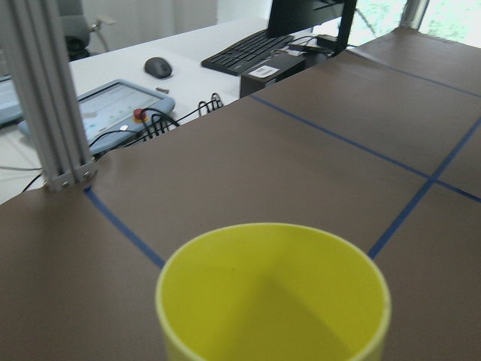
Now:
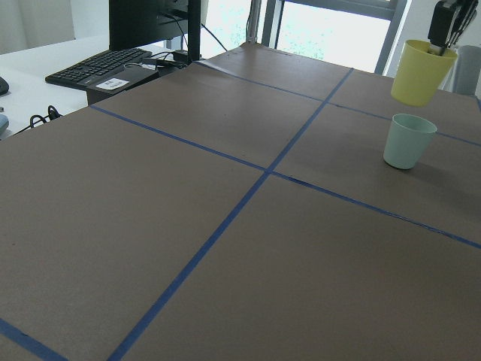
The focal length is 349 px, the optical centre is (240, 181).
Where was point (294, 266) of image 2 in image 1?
[468, 291]
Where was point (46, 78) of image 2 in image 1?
[202, 62]
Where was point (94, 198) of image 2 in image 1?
[262, 188]
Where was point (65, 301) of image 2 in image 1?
hidden
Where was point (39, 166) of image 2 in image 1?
[213, 152]
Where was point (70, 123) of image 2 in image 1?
[234, 112]
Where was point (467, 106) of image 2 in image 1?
out of view
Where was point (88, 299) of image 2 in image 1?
hidden
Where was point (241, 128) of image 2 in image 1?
[399, 128]
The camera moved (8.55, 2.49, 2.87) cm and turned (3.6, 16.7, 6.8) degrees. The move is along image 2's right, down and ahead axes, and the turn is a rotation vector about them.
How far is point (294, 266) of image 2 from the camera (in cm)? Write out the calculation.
In image 1: (468, 291)
Lens distortion: small
Corrected for the turn = (468, 291) rotated by (-3.6, -16.7, -6.8) degrees = (357, 280)
Disparity in x = 357 − 294 = 63 px
Pixels from centre = 357 − 240 = 117 px
Depth = (focal length × move right − pixels from centre × move ahead) / disparity = (349 × 8.55 − 117 × 2.87) / 63 = (2983.95 − 335.79) / 63 = 2648.16 / 63 = 42.0 cm
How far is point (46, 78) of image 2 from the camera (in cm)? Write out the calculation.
In image 1: (202, 62)
Lens distortion: small
Corrected for the turn = (202, 62) rotated by (-3.6, -16.7, -6.8) degrees = (81, 89)
Disparity in x = 81 − 46 = 35 px
Pixels from centre = 81 − 240 = -159 px
Depth = (focal length × move right − pixels from centre × move ahead) / disparity = (349 × 8.55 − (-159) × 2.87) / 35 = (2983.95 − (-456.33)) / 35 = 3440.28 / 35 = 98.3 cm
